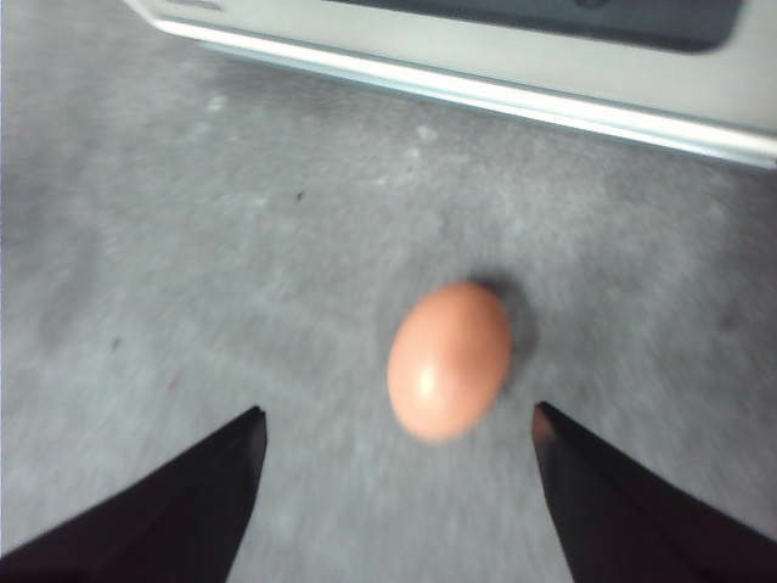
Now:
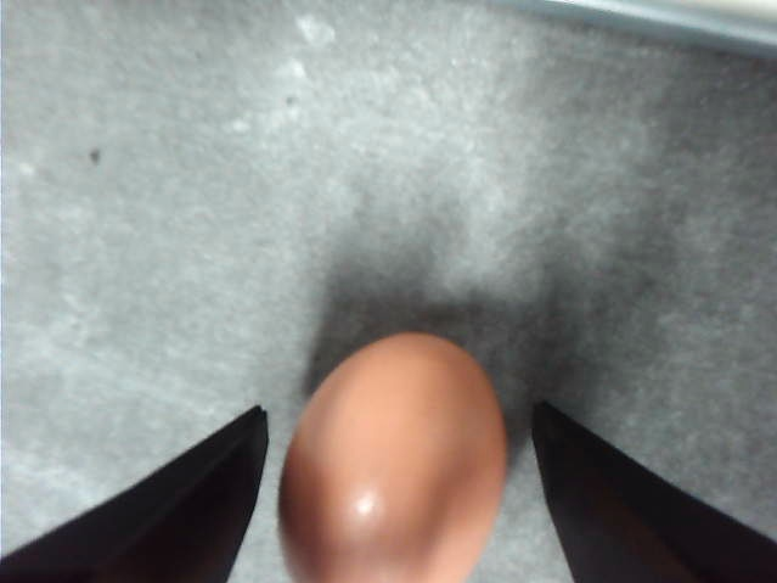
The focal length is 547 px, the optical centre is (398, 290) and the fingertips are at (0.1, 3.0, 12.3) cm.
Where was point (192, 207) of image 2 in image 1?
[349, 225]
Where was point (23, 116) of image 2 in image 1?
[262, 173]
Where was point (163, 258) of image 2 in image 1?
[331, 252]
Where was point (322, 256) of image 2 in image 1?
[420, 253]
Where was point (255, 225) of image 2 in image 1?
[383, 235]
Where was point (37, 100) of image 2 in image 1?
[270, 165]
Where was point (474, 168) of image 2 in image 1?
[508, 207]
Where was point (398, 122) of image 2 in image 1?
[467, 182]
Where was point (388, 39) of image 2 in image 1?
[465, 138]
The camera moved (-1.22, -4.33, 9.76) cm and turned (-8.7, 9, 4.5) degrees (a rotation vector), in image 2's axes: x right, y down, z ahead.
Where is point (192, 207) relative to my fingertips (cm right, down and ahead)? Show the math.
Same point in image 1: (349, 225)
Lens distortion: small
Without the rotation = (349, 225) rotated by (8.7, -9, -4.5) degrees = (249, 143)
Shift in y = 143 − 207 = -64 px
Pixels from centre = 143 − 290 = -147 px
Depth = (focal length × move down − pixels from centre × move ahead) ÷ shift = (547 × (-4.33) − (-147) × 9.76) ÷ (-64) = (-2368.51 − (-1434.72)) ÷ (-64) = -933.79 ÷ (-64) = 14.6 cm
Right of the camera = (x − centre x) × depth ÷ focal length = (192 − 398) × 14.6 ÷ 547 = -5.5 cm
Down from the camera = (y − centre y) × depth ÷ focal length = (207 − 290) × 14.6 ÷ 547 = -2.2 cm
Offset = (right, down, depth) − fingertips = (-5.5, -2.2, 14.6) − (0.1, 3.0, 12.3) = (-5.6, -5.2, 2.3) cm
Between the fingers? no
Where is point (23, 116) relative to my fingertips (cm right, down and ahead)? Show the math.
Same point in image 1: (262, 173)
Lens distortion: small
Without the rotation = (262, 173) rotated by (8.7, -9, -4.5) degrees = (144, 89)
Shift in x = 144 − 23 = 121 px
Pixels from centre = 144 − 398 = -254 px
Depth = (focal length × move right − pixels from centre × move ahead) ÷ shift = (547 × (-1.22) − (-254) × 9.76) ÷ 121 = (-667.34 − (-2479.04)) ÷ 121 = 1811.7 ÷ 121 = 15.0 cm
Right of the camera = (x − centre x) × depth ÷ focal length = (23 − 398) × 15.0 ÷ 547 = -10.3 cm
Down from the camera = (y − centre y) × depth ÷ focal length = (116 − 290) × 15.0 ÷ 547 = -4.8 cm
Offset = (right, down, depth) − fingertips = (-10.3, -4.8, 15.0) − (0.1, 3.0, 12.3) = (-10.4, -7.8, 2.7) cm
Between the fingers? no
